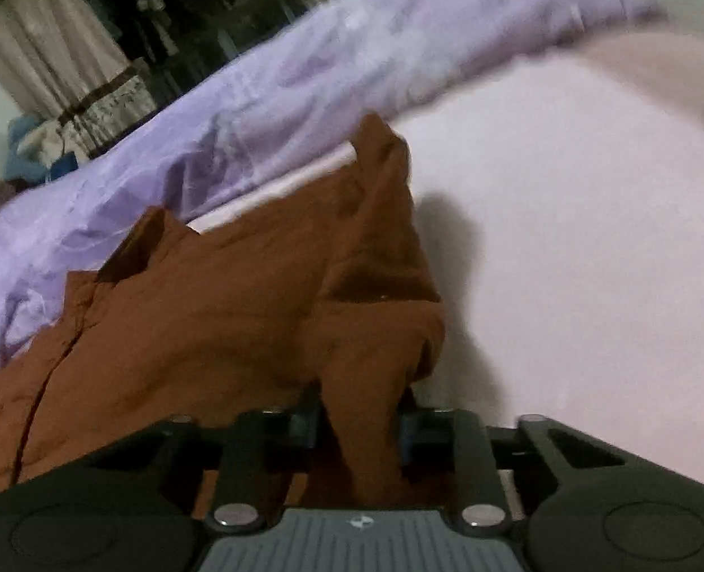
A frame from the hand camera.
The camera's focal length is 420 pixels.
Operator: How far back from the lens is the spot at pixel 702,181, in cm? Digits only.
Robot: 16.5
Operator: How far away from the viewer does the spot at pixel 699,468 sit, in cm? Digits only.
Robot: 9.4
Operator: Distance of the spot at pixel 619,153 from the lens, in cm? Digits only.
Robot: 21.1
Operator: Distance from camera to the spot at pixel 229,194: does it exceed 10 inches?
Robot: Yes
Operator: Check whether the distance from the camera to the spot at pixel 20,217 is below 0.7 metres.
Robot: No
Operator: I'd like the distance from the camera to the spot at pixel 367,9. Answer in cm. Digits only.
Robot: 51.5
